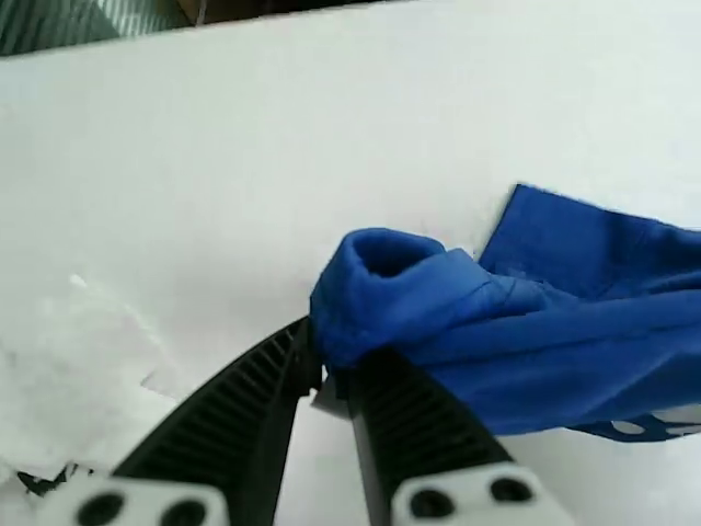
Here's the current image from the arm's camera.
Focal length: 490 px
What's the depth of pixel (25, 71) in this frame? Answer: Somewhere near 53.2 cm.
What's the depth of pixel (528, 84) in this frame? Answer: Somewhere near 43.1 cm.
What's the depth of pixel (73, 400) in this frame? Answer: Somewhere near 36.2 cm.
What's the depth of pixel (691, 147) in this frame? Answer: Somewhere near 38.4 cm.
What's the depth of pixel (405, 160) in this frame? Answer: Somewhere near 41.9 cm.
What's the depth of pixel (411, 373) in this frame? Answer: Somewhere near 11.3 cm.
